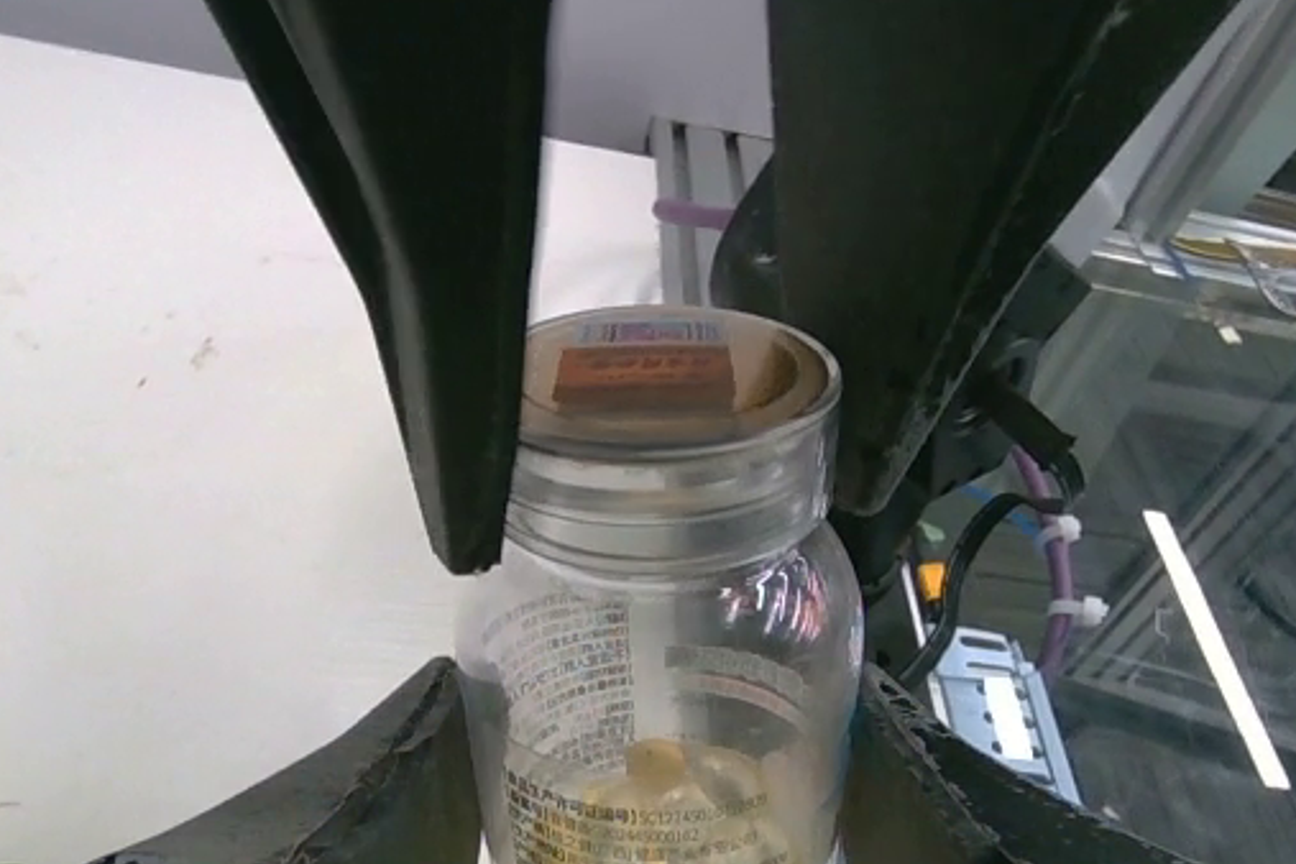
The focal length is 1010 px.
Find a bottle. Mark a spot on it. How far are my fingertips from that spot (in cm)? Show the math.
Where the fingertips would meet: at (666, 686), depth ~ 14.9 cm
Bottle: at (660, 637), depth ~ 10.3 cm
Ahead = object depth - fingertip depth = 10.3 - 14.9 = -4.6 cm
Right of the fingertips ~ -0.1 cm
Down from the fingertips ~ -1.1 cm
Distance = sqrt(ahead**2 + right**2 + down**2) = sqrt((-4.6)**2 + (-0.1)**2 + (-1.1)**2) = 4.7 cm
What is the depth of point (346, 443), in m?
0.338
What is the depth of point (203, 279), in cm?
37.7
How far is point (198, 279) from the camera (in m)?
0.376
